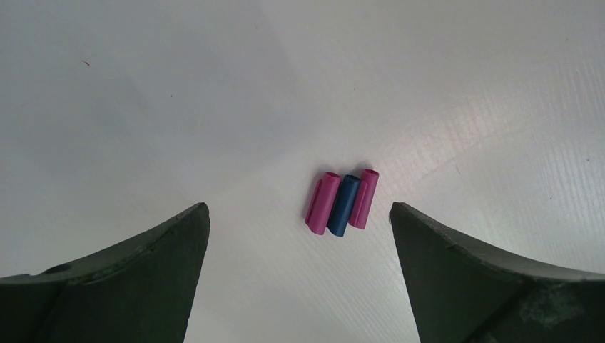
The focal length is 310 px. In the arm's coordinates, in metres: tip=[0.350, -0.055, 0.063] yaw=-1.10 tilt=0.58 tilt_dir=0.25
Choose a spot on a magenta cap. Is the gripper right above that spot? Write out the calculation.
Magenta cap: pixel (326, 187)
Spot straight below the gripper: (290, 174)
Offset right in the image ≈ 0.023 m
Offset up in the image ≈ -0.007 m
Image right, in the arm's axes = (cos(yaw), sin(yaw)) = (cos(-1.10), sin(-1.10)) = (0.454, -0.891)
Image up, in the arm's axes = (-sin(yaw), cos(yaw)) = (0.891, 0.454)
Move = offset right * image right + offset up * image up = 0.023 * (0.454, -0.891) + (-0.007) * (0.891, 0.454) = (0.004, -0.024) m
Target = tip + move = (0.350, -0.055) + (0.004, -0.024) = (0.354, -0.079) m
Distance to move = sqrt(0.004^2 + (-0.024)^2) = 0.024 m
Lined up (within 0.02 m)? 0.024 >= 0.02, so no
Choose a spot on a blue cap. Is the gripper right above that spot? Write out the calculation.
Blue cap: pixel (349, 186)
Spot straight below the gripper: (290, 174)
Offset right in the image ≈ 0.038 m
Offset up in the image ≈ -0.007 m
Image right, in the arm's axes = (cos(yaw), sin(yaw)) = (cos(-1.10), sin(-1.10)) = (0.454, -0.891)
Image up, in the arm's axes = (-sin(yaw), cos(yaw)) = (0.891, 0.454)
Move = offset right * image right + offset up * image up = 0.038 * (0.454, -0.891) + (-0.007) * (0.891, 0.454) = (0.011, -0.037) m
Target = tip + move = (0.350, -0.055) + (0.011, -0.037) = (0.361, -0.092) m
Distance to move = sqrt(0.011^2 + (-0.037)^2) = 0.039 m
Lined up (within 0.02 m)? 0.039 >= 0.02, so no
